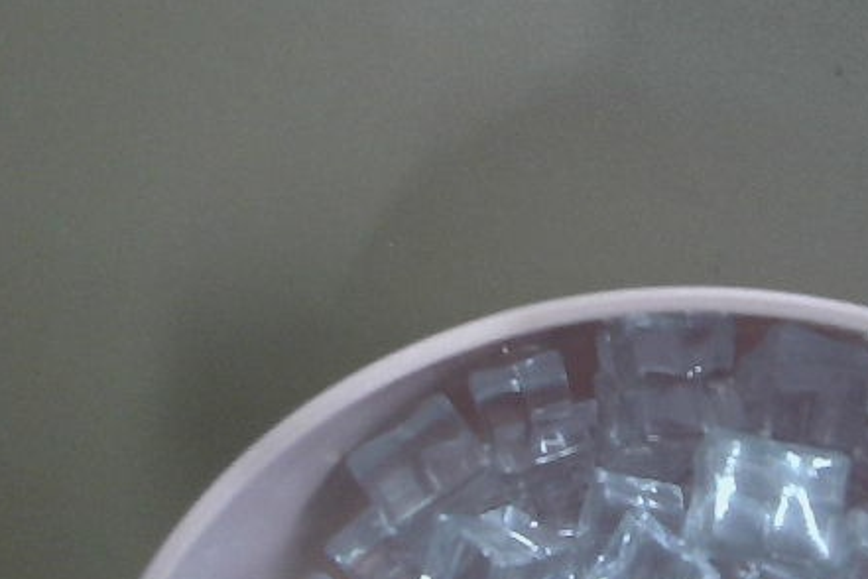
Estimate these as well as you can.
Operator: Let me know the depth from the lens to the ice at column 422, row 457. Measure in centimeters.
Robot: 19
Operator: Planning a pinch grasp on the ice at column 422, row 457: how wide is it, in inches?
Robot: 1
